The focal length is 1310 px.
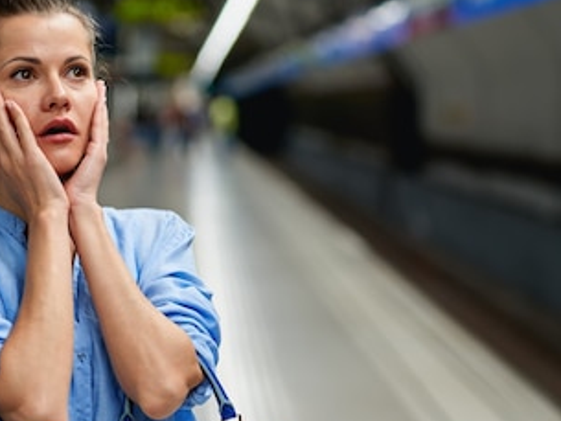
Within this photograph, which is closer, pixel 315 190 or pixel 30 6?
pixel 30 6

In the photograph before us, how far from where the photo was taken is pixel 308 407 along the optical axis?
23.4ft

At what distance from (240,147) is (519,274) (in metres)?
41.6

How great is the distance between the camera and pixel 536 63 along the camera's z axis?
1530 cm

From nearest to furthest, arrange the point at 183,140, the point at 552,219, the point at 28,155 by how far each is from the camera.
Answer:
1. the point at 28,155
2. the point at 552,219
3. the point at 183,140

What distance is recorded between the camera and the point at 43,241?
1.66 meters

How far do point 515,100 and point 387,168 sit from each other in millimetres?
8108

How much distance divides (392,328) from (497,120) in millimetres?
8135

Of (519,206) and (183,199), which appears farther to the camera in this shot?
(183,199)

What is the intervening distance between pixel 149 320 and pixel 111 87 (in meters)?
0.54

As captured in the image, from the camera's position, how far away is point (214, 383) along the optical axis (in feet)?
5.61

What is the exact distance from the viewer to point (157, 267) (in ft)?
5.98

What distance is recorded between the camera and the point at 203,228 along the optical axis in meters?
17.3

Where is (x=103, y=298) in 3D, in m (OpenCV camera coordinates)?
(-0.23, 0.11, 1.66)

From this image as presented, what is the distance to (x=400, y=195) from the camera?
23.1 metres

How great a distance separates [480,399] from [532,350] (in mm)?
3749

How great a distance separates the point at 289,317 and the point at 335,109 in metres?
24.1

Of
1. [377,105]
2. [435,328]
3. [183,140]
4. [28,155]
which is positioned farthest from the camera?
[183,140]

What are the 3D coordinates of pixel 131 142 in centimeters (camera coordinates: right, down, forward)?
(-587, -269, 5145)

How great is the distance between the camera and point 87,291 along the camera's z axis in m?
1.77

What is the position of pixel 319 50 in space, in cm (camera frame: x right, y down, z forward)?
(72, -303, 2503)

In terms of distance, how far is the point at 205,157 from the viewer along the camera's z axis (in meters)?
44.6

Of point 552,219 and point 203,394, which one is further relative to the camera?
point 552,219
